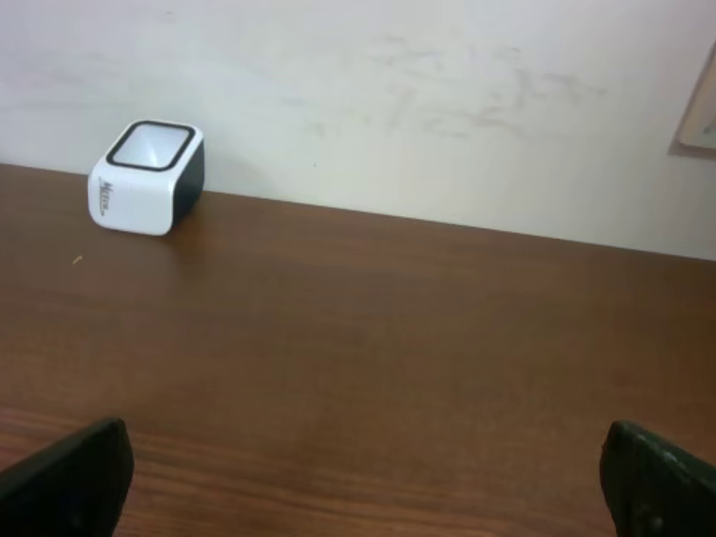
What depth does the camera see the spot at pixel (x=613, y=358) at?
approximately 16.5 in

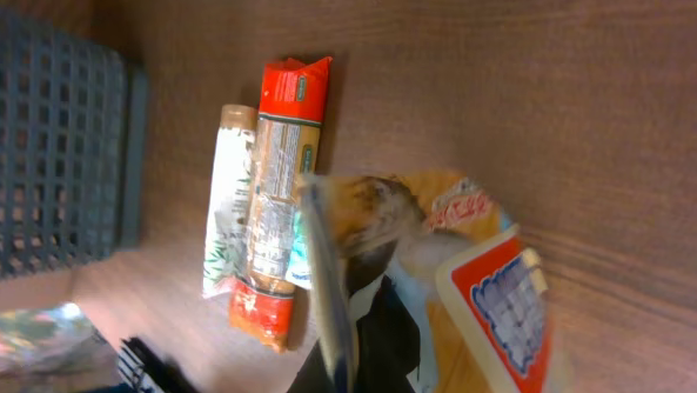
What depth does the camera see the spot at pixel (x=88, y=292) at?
approximately 31.6 in

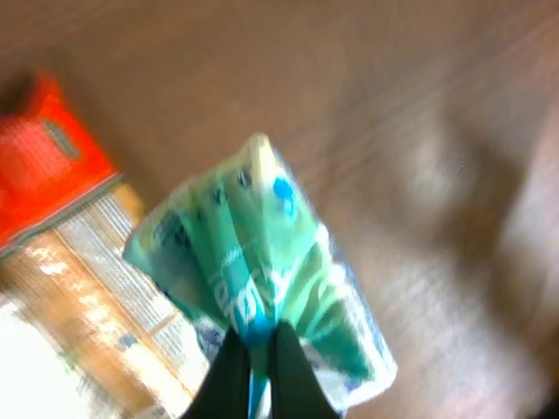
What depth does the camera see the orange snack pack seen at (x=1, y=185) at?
approximately 7.1 in

